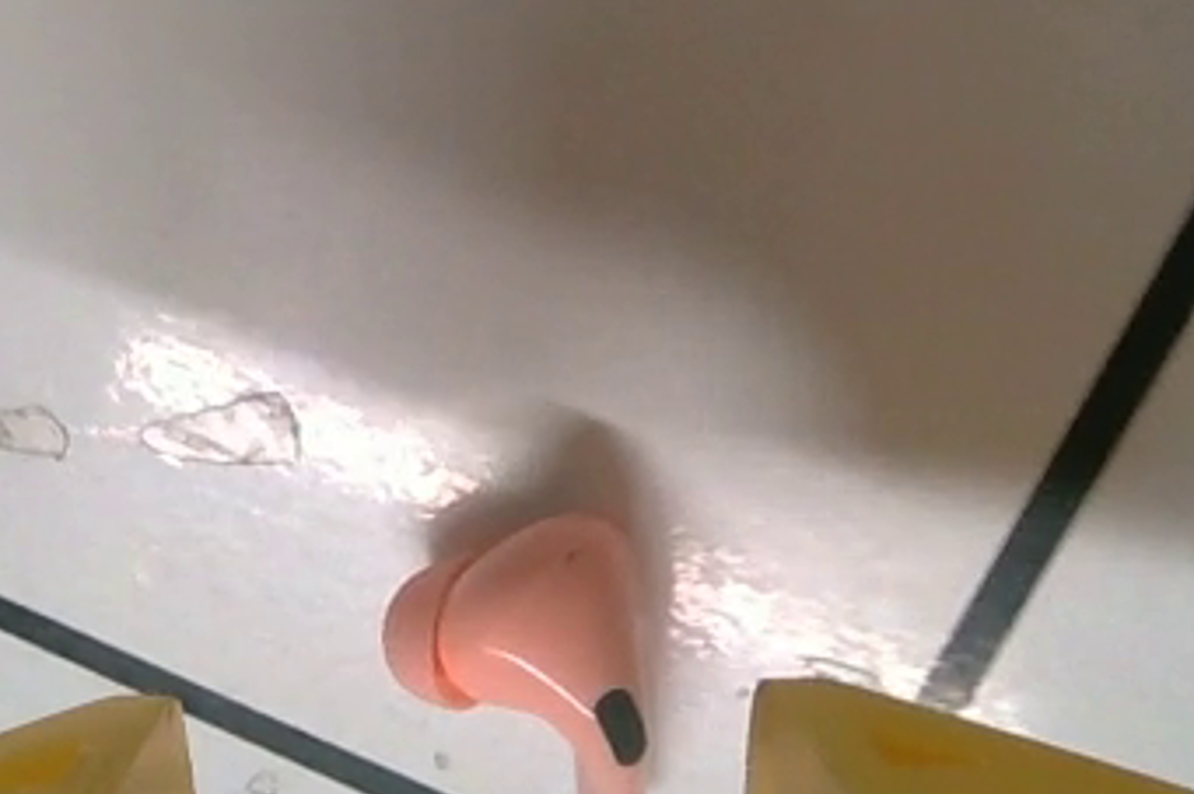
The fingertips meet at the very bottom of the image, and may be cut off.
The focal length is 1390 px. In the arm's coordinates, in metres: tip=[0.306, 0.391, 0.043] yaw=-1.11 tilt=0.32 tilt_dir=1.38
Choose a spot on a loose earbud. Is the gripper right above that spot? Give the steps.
Loose earbud: at (523, 662)
Where the gripper would land: (503, 664)
Error right in the picture ≈ 0.001 m
Error up in the picture ≈ 0.000 m
Picture right, in the arm's axes = (cos(yaw), sin(yaw)) = (cos(-1.11), sin(-1.11)) = (0.445, -0.896)
Picture up, in the arm's axes = (-sin(yaw), cos(yaw)) = (0.896, 0.445)
Move = error right × picture right + error up × picture up = 0.001 × (0.445, -0.896) + 0.000 × (0.896, 0.445) = (0.000, -0.001) m
Target = tip + move = (0.306, 0.391) + (0.000, -0.001) = (0.306, 0.390) m
Length of the move = √(0.000² + (-0.001)²) = 0.001 m
Lined up (within 0.02 m)? 0.001 < 0.02, so yes
